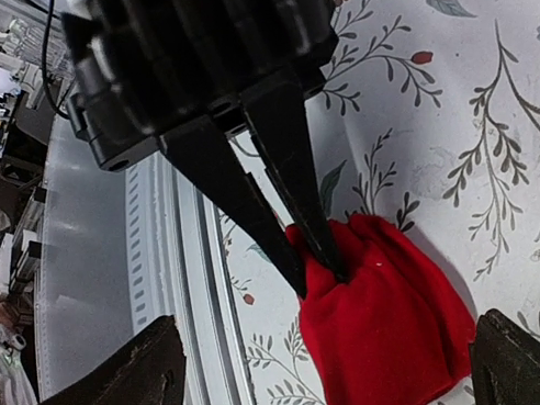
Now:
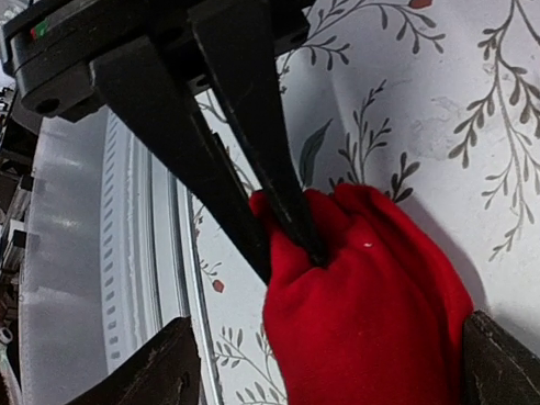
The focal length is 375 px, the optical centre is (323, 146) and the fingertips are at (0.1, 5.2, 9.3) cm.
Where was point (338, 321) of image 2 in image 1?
[359, 326]
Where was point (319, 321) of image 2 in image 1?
[344, 326]
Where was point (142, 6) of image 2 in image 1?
[204, 93]
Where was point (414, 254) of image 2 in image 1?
[418, 273]
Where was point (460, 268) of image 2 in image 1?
[455, 284]
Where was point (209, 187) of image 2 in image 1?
[259, 227]
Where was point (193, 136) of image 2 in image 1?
[248, 191]
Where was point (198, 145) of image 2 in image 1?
[251, 198]
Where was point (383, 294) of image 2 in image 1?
[393, 307]
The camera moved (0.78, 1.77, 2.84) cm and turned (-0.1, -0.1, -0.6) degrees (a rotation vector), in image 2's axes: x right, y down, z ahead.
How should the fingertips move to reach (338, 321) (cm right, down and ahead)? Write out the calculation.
In image 1: (359, 326)
Lens distortion: too large to triangulate
Depth by eye ≈ 8.2 cm
Right of the camera ≈ 0.4 cm
Down from the camera ≈ 4.2 cm
Offset = (right, down, depth) − fingertips = (0.4, 4.2, 8.2) − (0.1, 5.2, 9.3) = (0.3, -1.0, -1.1) cm
Between the fingers? maybe
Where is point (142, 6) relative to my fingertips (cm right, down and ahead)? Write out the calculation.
In image 1: (204, 93)
Lens distortion: too large to triangulate
Depth by eye ≈ 8.0 cm
Right of the camera ≈ -4.4 cm
Down from the camera ≈ -3.4 cm
Offset = (right, down, depth) − fingertips = (-4.4, -3.4, 8.0) − (0.1, 5.2, 9.3) = (-4.5, -8.6, -1.3) cm
Between the fingers? no
